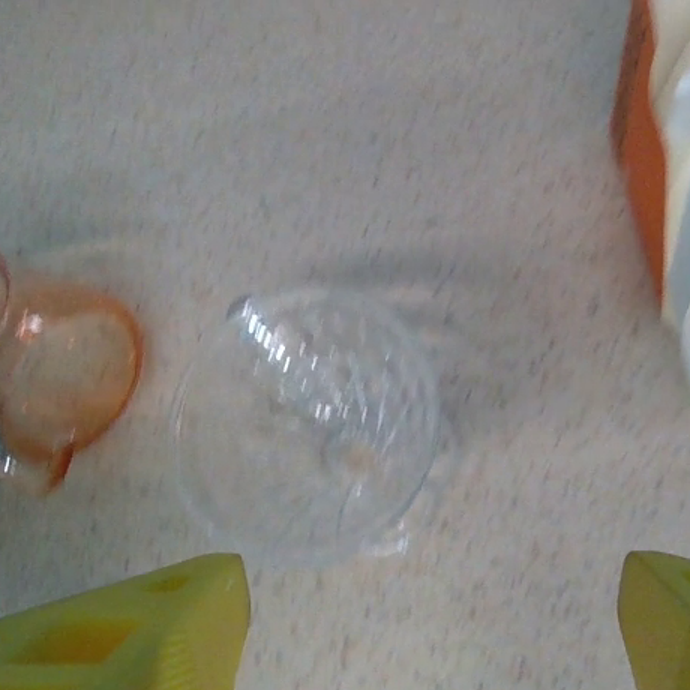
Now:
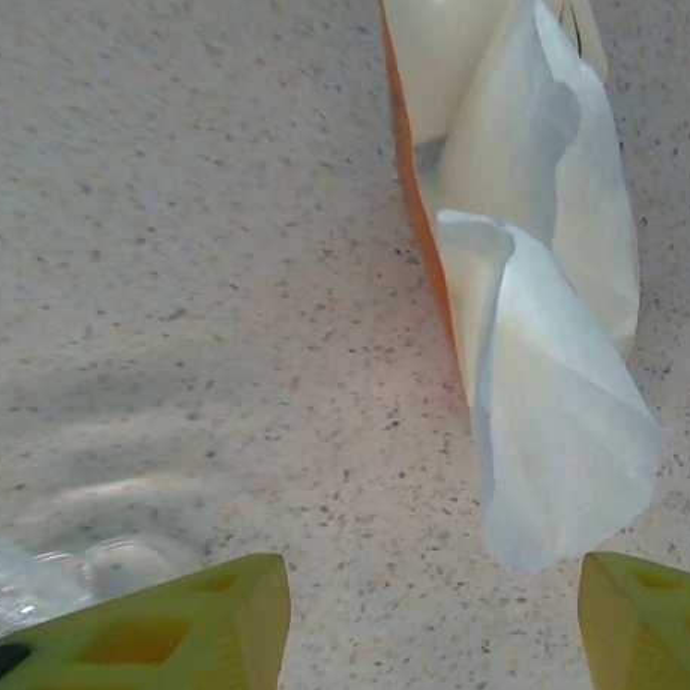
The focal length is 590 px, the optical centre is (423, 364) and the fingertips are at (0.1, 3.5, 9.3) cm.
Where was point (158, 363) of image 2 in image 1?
[415, 252]
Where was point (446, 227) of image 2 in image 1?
[681, 99]
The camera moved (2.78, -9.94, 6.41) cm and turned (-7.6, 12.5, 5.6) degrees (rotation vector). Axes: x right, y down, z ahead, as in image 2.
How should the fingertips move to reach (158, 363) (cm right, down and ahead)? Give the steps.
Same point in image 1: (415, 252)
Lens distortion: small
Without the rotation = (415, 252) rotated by (7.6, -12.5, -5.6) degrees = (265, 171)
Disparity in y = 171 − 363 = -192 px
Pixels from centre = 171 − 364 = -193 px
Depth = (focal length × move down − pixels from centre × move ahead) ÷ disparity = (590 × (-9.94) − (-193) × 6.41) ÷ (-192) = (-5864.6 − (-1237.13)) ÷ (-192) = -4627.47 ÷ (-192) = 24.1 cm
Right of the camera = (x − centre x) × depth ÷ focal length = (158 − 423) × 24.1 ÷ 590 = -10.8 cm
Down from the camera = (y − centre y) × depth ÷ focal length = (363 − 364) × 24.1 ÷ 590 = 0.0 cm
From the fingertips = (right, down, depth) − fingertips = (-10.8, 0.0, 24.1) − (0.1, 3.5, 9.3) = (-10.9, -3.5, 14.8) cm
Would the fingertips close on that exact spot? no
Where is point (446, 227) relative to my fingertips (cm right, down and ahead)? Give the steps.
Same point in image 1: (681, 99)
Lens distortion: small
Without the rotation = (681, 99) rotated by (7.6, -12.5, -5.6) degrees = (521, 1)
Disparity in y = 1 − 227 = -226 px
Pixels from centre = 1 − 364 = -363 px
Depth = (focal length × move down − pixels from centre × move ahead) ÷ disparity = (590 × (-9.94) − (-363) × 6.41) ÷ (-226) = (-5864.6 − (-2326.83)) ÷ (-226) = -3537.77 ÷ (-226) = 15.7 cm
Right of the camera = (x − centre x) × depth ÷ focal length = (446 − 423) × 15.7 ÷ 590 = 0.6 cm
Down from the camera = (y − centre y) × depth ÷ focal length = (227 − 364) × 15.7 ÷ 590 = -3.6 cm
From the fingertips = (right, down, depth) − fingertips = (0.6, -3.6, 15.7) − (0.1, 3.5, 9.3) = (0.5, -7.1, 6.4) cm
Would the fingertips close on that exact spot? no
